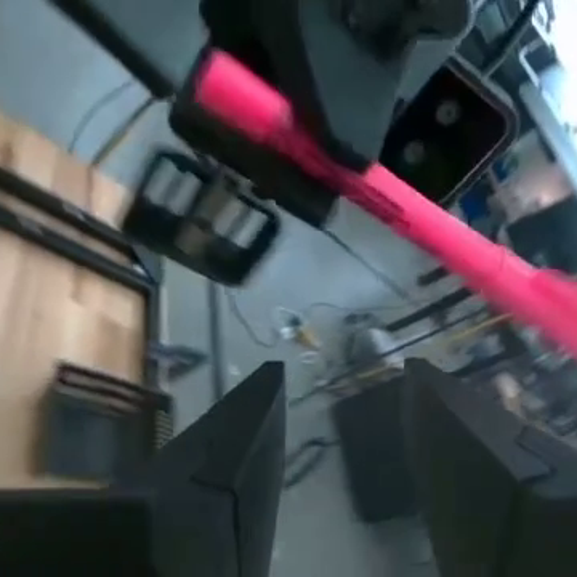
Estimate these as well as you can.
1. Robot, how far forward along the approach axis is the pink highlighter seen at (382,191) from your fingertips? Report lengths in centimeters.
1.1 cm
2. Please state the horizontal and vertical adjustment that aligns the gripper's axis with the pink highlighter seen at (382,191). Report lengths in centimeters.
right by 0.7 cm; up by 3.8 cm
